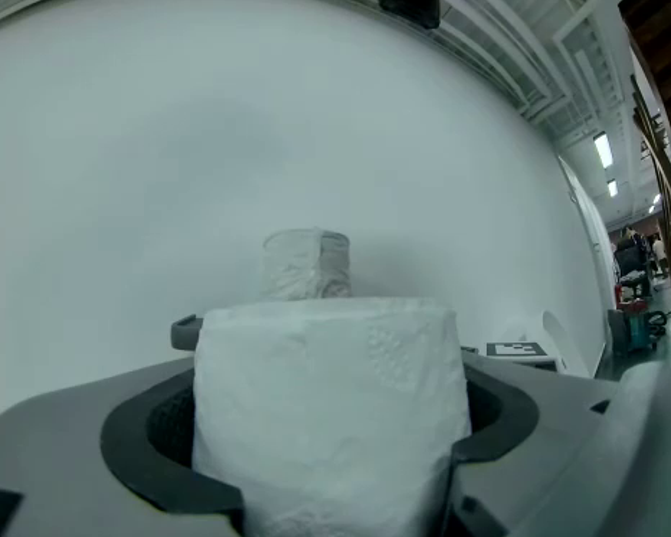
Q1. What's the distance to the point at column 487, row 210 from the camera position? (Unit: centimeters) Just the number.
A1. 55.5

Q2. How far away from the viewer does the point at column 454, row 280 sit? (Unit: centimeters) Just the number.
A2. 42.7

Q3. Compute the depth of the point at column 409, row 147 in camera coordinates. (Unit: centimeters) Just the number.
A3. 48.0

